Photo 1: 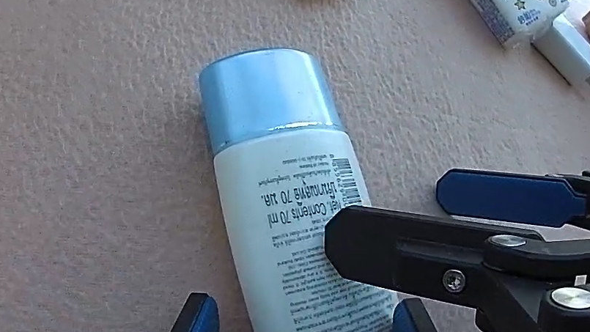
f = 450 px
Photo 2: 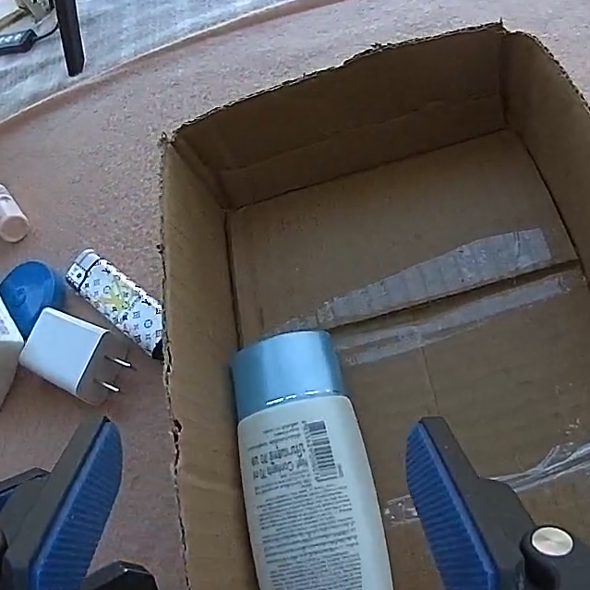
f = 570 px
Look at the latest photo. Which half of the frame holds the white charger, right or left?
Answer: Left
